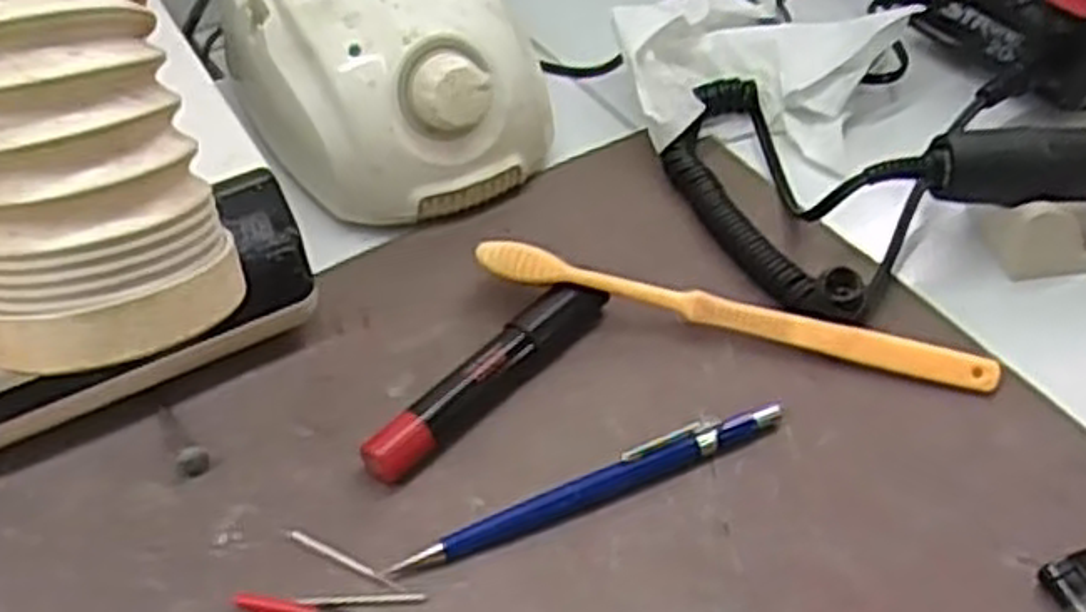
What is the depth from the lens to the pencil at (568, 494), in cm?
35.4
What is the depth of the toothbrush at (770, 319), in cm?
39.3
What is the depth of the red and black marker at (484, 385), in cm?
38.2
